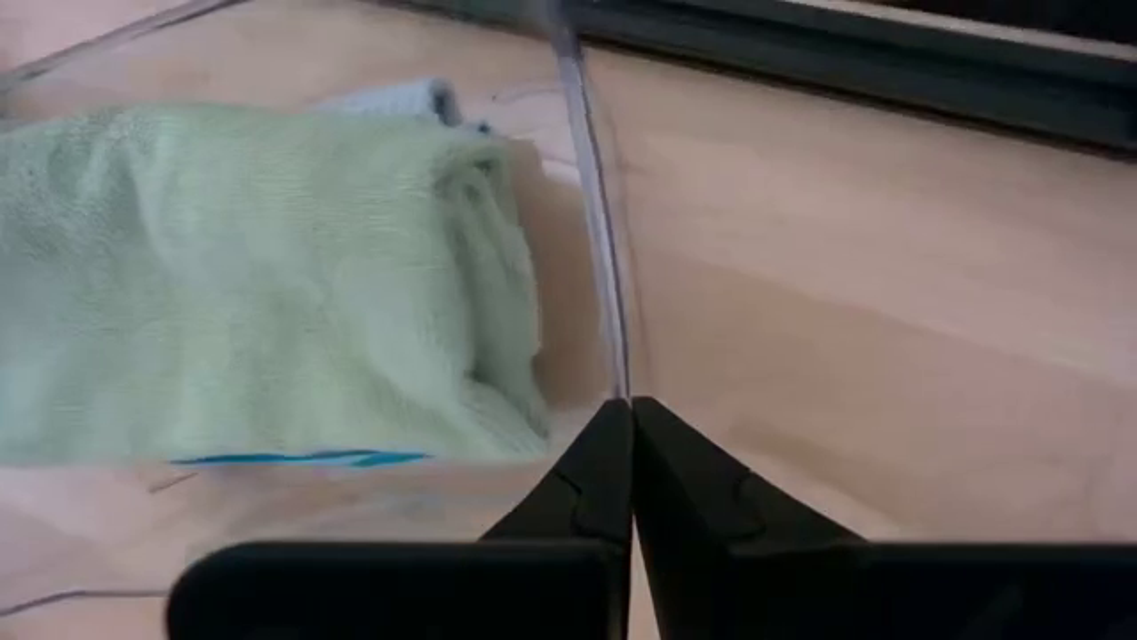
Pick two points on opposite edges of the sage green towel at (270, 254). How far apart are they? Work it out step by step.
Physical size ≈ 10.7 cm
Opposite edges: (270, 112), (272, 451)
Size in the image = √((272 - 270)² + (451 - 112)²) = 339 px
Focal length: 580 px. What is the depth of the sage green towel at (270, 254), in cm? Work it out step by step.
Depth = focal length × physical size / size in the image = 580 × 10.7 / 339 = 18.3 cm
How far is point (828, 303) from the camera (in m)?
0.183
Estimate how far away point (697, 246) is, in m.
0.189
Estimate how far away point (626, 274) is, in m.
0.195
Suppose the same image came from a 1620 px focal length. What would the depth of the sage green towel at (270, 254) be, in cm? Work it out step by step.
Depth = focal length × physical size / size in the image = 1620 × 10.7 / 339 = 51.1 cm
